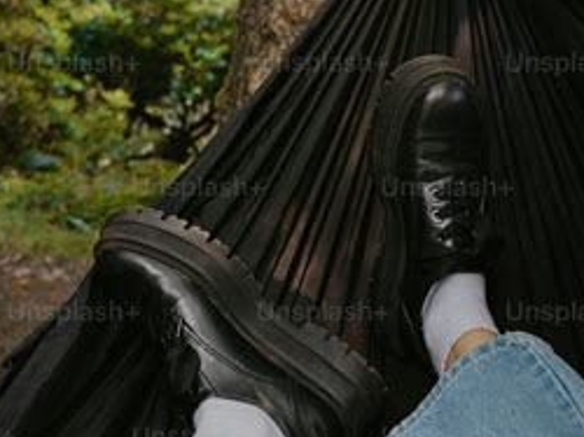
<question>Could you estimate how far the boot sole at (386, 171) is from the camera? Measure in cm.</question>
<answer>105.9 centimeters.</answer>
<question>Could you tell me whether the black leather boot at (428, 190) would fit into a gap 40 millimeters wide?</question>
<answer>No.</answer>
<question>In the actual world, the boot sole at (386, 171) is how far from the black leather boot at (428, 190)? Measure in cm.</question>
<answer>4.0 centimeters.</answer>
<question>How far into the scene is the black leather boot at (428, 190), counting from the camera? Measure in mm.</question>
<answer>1048 millimeters.</answer>
